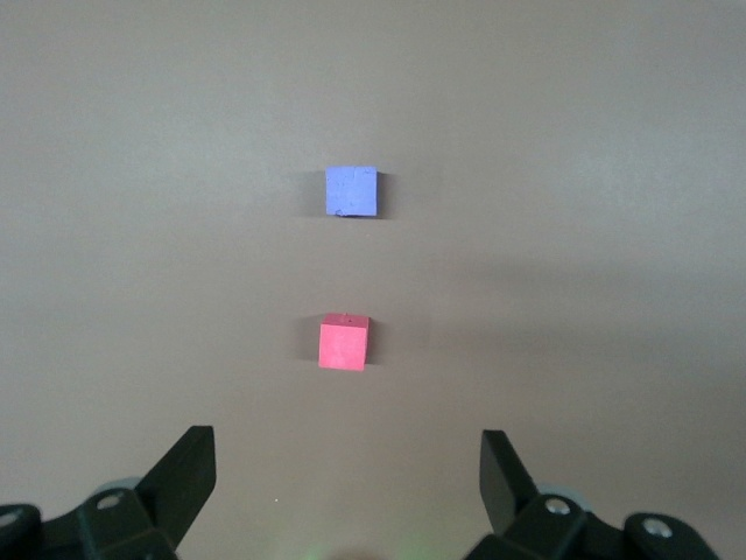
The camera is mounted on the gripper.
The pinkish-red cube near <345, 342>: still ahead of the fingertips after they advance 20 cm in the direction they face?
Yes.
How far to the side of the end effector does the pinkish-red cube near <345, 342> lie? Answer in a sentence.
In the left-right direction, the pinkish-red cube near <345, 342> is displaced from the claw by 3.1 cm left.
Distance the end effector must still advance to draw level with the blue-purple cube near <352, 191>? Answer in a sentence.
Projected onto the approach axis, the distance from the fingertips to the blue-purple cube near <352, 191> comes to 40.5 cm.
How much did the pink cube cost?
I can't tell the pink cube's price from a photo.
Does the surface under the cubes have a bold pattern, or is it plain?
Plain, with faint shadows
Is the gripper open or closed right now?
The gripper is open, with a wide gap between its two black fingers.
